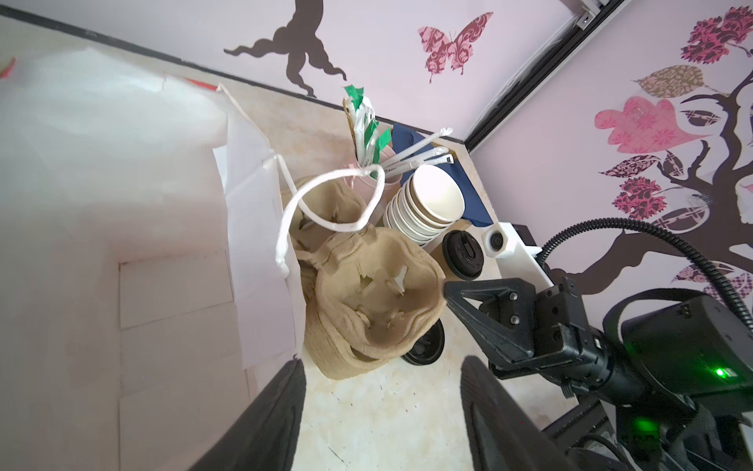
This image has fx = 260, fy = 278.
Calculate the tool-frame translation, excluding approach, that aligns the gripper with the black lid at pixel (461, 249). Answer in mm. right by 145 millimetres / down by 156 millimetres
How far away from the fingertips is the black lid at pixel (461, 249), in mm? 398 millimetres
